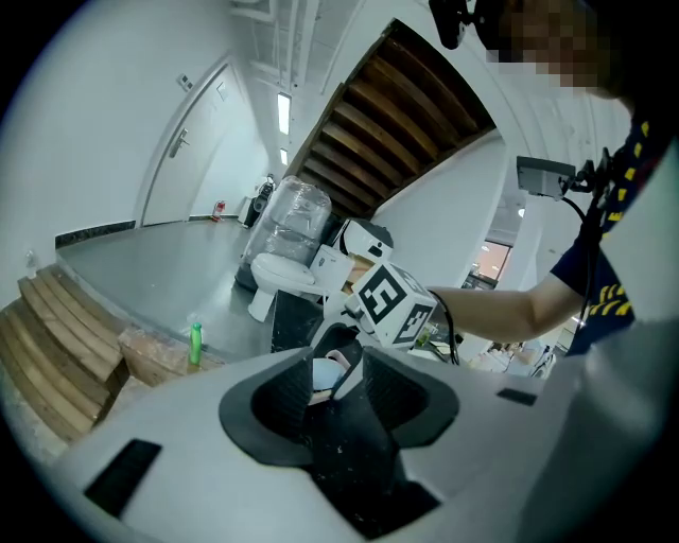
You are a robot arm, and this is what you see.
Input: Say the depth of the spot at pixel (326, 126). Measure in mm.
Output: Somewhere near 1403 mm.
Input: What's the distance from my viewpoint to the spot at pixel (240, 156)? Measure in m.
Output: About 2.455 m from the camera.
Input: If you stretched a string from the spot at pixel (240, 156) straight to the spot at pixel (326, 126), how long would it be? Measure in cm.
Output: 219.9 cm or so.
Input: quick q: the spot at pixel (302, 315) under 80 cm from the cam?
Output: Yes
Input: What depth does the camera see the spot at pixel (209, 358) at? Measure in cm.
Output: Roughly 59.4 cm from the viewpoint.
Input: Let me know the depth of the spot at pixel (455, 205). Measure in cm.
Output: 125.6 cm from the camera.
